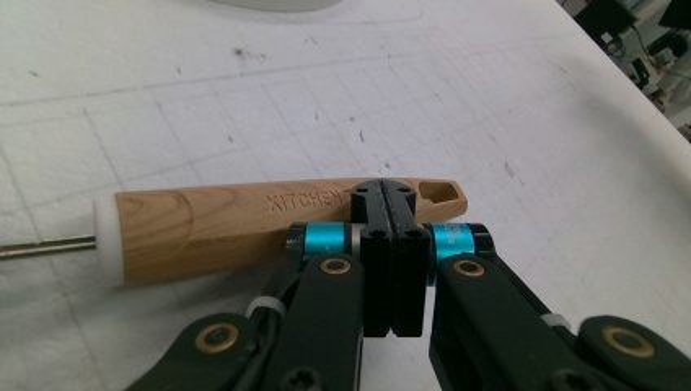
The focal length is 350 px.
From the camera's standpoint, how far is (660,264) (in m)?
0.220

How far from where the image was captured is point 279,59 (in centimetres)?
14.9

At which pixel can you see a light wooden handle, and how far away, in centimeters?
[227, 224], 8.8 centimeters

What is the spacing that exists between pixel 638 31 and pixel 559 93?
11.123 ft

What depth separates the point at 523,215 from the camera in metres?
0.175

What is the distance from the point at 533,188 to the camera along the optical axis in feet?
0.633

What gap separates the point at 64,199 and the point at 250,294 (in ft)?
0.167

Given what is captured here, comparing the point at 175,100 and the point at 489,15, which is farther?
the point at 489,15

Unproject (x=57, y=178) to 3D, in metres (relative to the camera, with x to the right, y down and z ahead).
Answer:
(-0.071, -0.004, 0.087)

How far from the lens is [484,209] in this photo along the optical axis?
16.2 cm

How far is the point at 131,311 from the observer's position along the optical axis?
0.080 m

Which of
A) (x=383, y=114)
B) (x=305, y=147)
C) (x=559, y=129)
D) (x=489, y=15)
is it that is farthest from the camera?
(x=489, y=15)

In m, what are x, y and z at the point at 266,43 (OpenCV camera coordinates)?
(-0.033, -0.065, 0.150)

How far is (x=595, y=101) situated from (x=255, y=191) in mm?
359

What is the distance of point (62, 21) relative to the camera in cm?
11.0

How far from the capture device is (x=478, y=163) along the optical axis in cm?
17.9

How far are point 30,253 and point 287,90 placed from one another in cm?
9.7

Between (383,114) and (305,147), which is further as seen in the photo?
(383,114)
